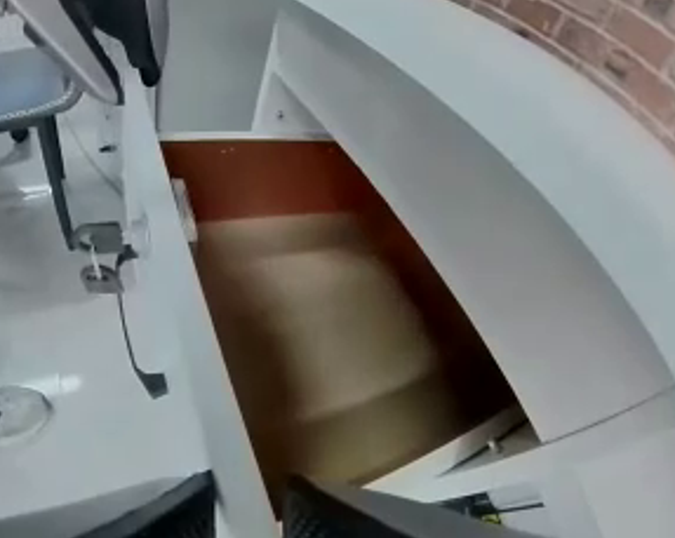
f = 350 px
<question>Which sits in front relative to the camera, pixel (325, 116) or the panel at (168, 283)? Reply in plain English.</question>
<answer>The panel at (168, 283), by the look of it.</answer>
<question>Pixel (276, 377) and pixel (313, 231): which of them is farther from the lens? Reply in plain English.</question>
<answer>Pixel (313, 231) is further.</answer>
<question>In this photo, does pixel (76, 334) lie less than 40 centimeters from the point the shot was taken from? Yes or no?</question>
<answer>No.</answer>
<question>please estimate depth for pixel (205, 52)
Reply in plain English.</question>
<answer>Roughly 55.8 centimeters from the viewpoint.</answer>
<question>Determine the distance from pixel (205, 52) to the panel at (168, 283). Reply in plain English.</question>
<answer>Roughly 60.8 centimeters in a straight line.</answer>
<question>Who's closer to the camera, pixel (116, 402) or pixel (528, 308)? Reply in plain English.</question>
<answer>Pixel (528, 308) is nearer the lens.</answer>
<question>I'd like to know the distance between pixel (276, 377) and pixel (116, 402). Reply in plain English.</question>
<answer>They're about 54.1 centimeters apart.</answer>
